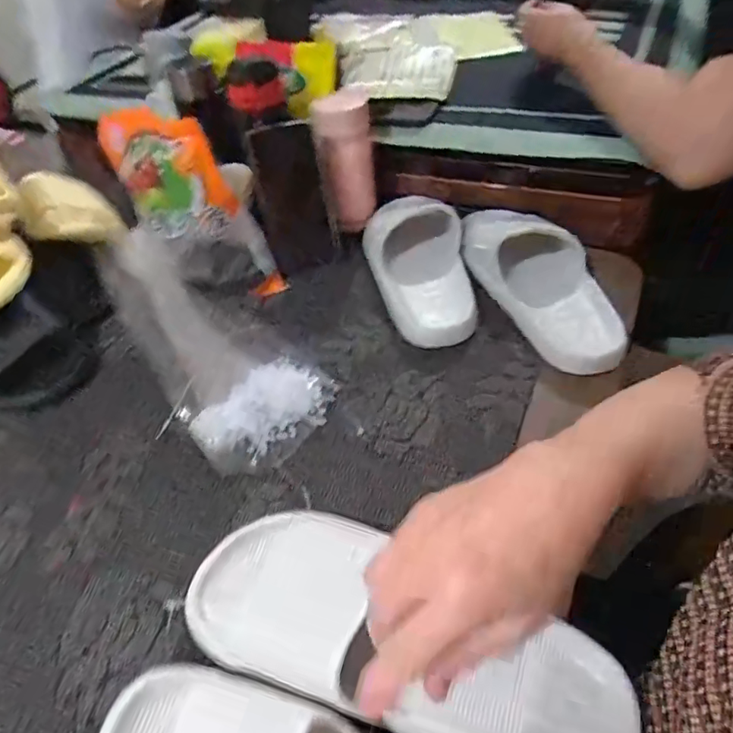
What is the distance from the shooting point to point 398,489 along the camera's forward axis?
1.442 feet

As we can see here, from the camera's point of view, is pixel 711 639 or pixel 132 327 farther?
pixel 132 327

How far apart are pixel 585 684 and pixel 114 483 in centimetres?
39.0

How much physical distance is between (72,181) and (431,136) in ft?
1.476

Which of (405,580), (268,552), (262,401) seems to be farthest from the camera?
(262,401)

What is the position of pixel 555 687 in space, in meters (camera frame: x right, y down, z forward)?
(0.112, 0.192, 0.319)

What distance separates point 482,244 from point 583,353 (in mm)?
157

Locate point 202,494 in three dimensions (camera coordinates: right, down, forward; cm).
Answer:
(-13.8, 10.8, 45.0)

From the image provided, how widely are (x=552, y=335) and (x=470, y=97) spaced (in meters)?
0.587

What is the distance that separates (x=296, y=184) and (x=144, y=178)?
163 millimetres

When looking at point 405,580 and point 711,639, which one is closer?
point 405,580

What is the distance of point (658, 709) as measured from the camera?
309mm

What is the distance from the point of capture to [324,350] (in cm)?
56.1

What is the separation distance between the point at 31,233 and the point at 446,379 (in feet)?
1.676

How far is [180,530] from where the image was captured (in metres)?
0.433

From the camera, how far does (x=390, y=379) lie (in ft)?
1.697

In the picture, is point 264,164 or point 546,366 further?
point 264,164

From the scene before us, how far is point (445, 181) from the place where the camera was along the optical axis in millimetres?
688

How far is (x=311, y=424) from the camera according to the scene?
0.485 meters

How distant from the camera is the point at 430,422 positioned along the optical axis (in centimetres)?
48.1

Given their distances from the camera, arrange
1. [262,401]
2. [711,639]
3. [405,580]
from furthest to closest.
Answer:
[262,401] > [711,639] > [405,580]

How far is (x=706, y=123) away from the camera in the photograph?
20.68 inches

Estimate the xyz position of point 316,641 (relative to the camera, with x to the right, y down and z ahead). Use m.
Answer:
(-0.032, 0.176, 0.341)
